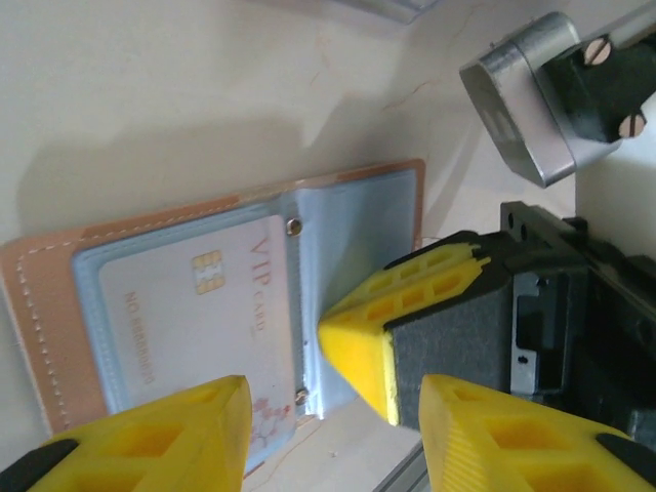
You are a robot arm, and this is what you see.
Q1. Quick one: depth of the white credit card at (196,309)?
A1. It's 11.7 centimeters away.

Q2. Measure the straight-line distance from pixel (361,296) to the white credit card at (196,309).
A2. I'd say 6.2 centimeters.

Q3. Check which of pixel (404,159) and pixel (164,305) is farther from the camera.
A3. My answer is pixel (404,159).

Q4. Can you tell me whether pixel (361,296) or pixel (144,64) is closer to the camera?
A4. Pixel (144,64) is closer.

Q5. Work out how far pixel (124,319) is from the camera's viewpoint.
A5. I'd say 10.3 centimeters.

Q6. Please report the distance between the lens and pixel (249,46).
A6. That's 11.4 centimeters.

